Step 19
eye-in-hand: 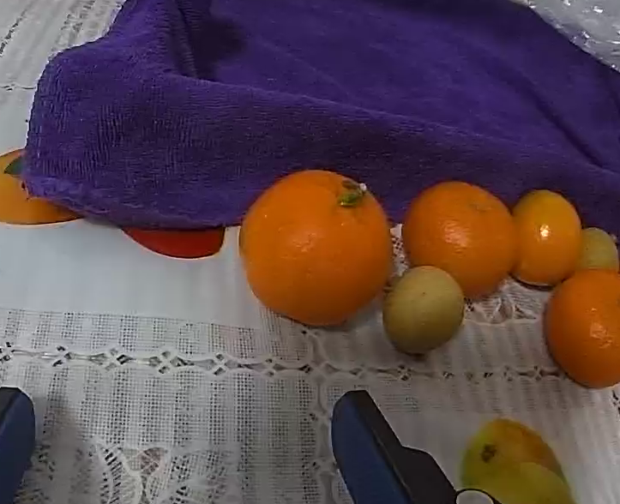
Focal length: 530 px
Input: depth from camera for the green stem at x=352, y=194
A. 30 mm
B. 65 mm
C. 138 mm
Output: C
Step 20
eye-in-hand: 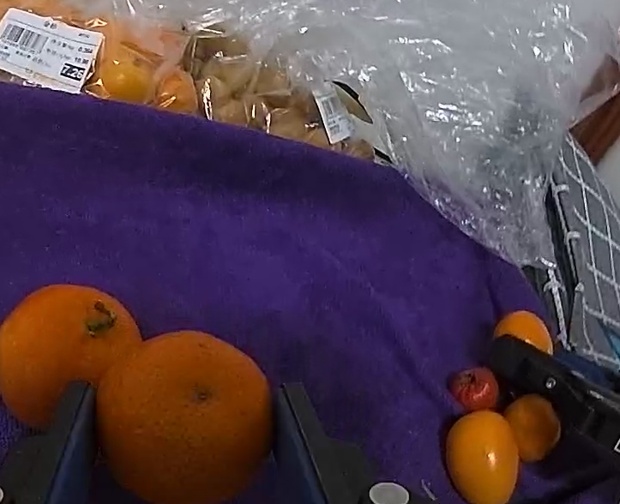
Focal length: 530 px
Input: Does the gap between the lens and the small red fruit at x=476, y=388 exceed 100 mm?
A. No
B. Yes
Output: B
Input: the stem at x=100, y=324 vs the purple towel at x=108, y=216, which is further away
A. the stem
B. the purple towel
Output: B
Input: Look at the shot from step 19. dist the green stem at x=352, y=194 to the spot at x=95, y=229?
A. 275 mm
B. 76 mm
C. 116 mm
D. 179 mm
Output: B
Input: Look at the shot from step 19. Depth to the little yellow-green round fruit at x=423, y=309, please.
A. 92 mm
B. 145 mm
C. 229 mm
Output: B
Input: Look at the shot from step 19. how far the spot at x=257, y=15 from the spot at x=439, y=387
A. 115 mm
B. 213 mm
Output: B
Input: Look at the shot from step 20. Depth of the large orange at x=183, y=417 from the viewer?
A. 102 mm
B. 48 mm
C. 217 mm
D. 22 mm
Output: A
